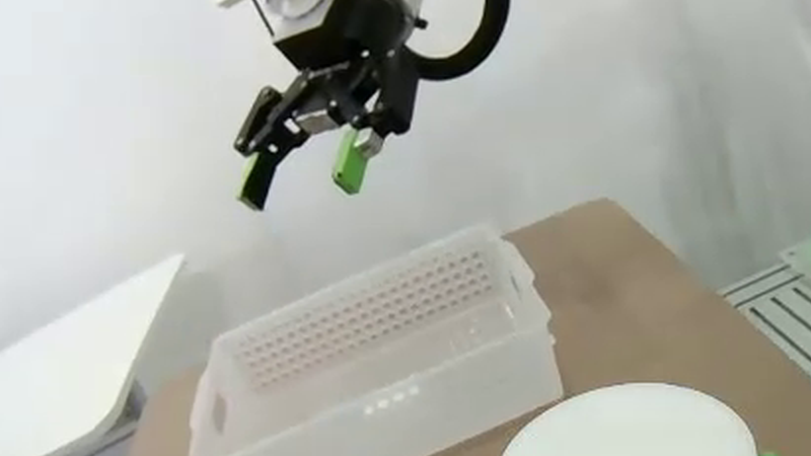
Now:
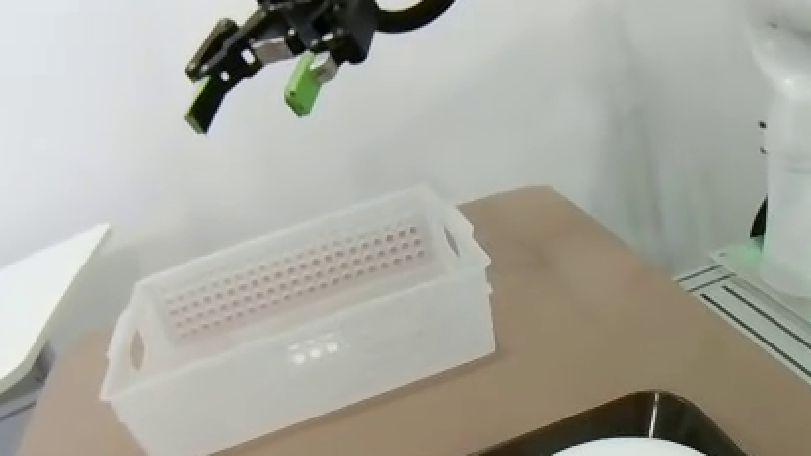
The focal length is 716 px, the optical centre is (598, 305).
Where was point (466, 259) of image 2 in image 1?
[529, 312]
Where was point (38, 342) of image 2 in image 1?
[126, 384]
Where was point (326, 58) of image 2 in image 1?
[369, 133]
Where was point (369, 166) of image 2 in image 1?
[439, 172]
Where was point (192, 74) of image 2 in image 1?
[241, 149]
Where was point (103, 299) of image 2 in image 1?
[188, 321]
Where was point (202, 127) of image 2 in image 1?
[256, 204]
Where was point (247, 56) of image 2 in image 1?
[292, 126]
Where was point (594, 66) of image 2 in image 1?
[655, 51]
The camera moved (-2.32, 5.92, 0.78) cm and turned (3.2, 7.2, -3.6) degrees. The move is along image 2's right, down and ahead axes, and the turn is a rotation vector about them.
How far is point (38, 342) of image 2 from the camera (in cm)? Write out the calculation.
Same point in image 1: (126, 384)
Lens distortion: too large to triangulate
Depth by eye ≈ 69.3 cm
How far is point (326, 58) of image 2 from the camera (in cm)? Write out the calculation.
Same point in image 1: (369, 133)
Lens distortion: too large to triangulate
Depth by eye ≈ 41.7 cm
